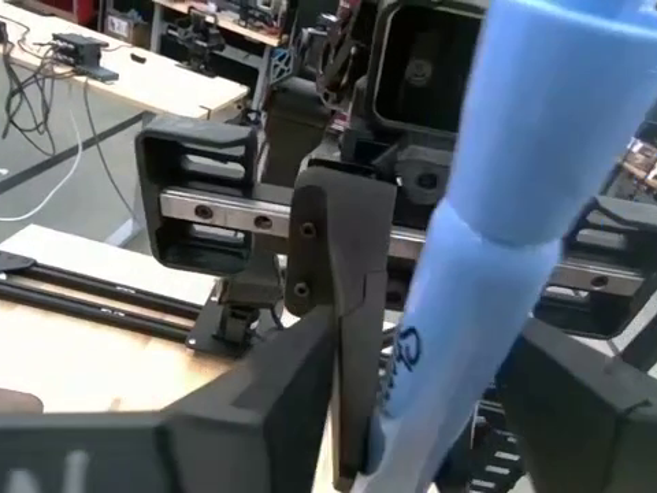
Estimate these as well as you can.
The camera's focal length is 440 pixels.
Question: Guess how far the surface at column 301, row 382 is from the lens. Report lengths in cm. Reply in plain English.
Answer: Close to 7.5 cm.

Question: Say the depth of the marker near column 508, row 218. Report lengths in cm. Reply in plain English.
Answer: Roughly 5.4 cm.

Question: Work out how far the surface at column 23, row 96 is from the camera's viewpoint. Report lengths in cm. Reply in plain English.
Answer: The surface at column 23, row 96 sits about 182.0 cm away.

Question: what depth is the surface at column 565, row 138 at
Report lengths in cm. Reply in plain English.
Answer: I'd estimate 4.5 cm.

Question: The surface at column 212, row 243 or the surface at column 164, row 100: which one is nearer the camera? Reply in plain English.
Answer: The surface at column 212, row 243, it seems.

Question: Estimate, in the real 3D scene, the distance from the surface at column 6, row 22 to the marker near column 508, row 218. Report lengths in cm. Reply in plain English.
Answer: It's about 242.9 cm.

Question: In terms of depth, which comes first from the camera: the surface at column 162, row 225 or the surface at column 6, row 22? Reply in plain English.
Answer: the surface at column 162, row 225

